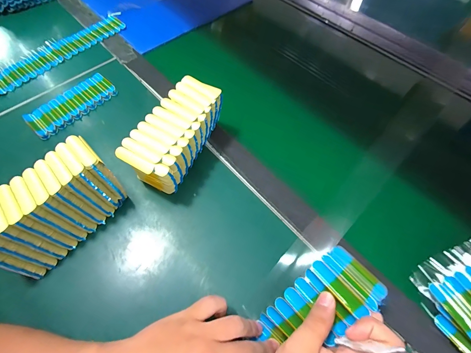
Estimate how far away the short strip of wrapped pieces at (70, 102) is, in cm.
47.6
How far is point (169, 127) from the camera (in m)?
0.343
